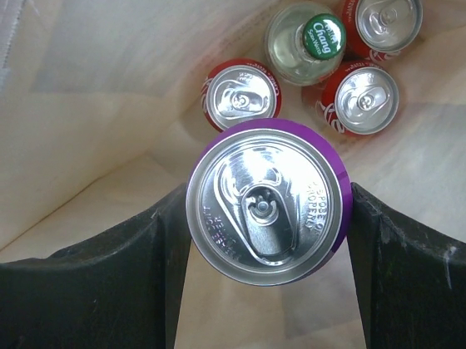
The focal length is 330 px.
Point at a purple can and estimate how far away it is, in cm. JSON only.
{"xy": [270, 201], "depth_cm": 11.4}
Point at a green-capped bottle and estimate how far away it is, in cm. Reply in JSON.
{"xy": [305, 36], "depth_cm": 19.7}
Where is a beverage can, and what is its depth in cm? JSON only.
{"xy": [241, 91], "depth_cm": 25.5}
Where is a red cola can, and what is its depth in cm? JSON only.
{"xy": [358, 101], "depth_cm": 26.6}
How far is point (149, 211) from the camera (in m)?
0.11
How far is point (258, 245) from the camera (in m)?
0.12
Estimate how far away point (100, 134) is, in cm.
21.6
